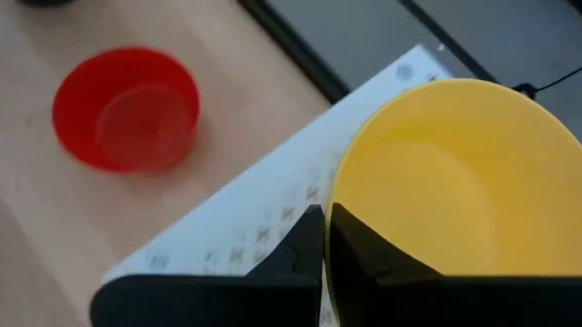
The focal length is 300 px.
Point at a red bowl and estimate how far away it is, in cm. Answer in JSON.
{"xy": [125, 104], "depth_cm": 29.3}
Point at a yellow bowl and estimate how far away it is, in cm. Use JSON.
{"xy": [459, 173], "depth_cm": 13.8}
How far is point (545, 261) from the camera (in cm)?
12.5
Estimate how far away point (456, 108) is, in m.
0.123
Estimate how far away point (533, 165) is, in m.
0.127
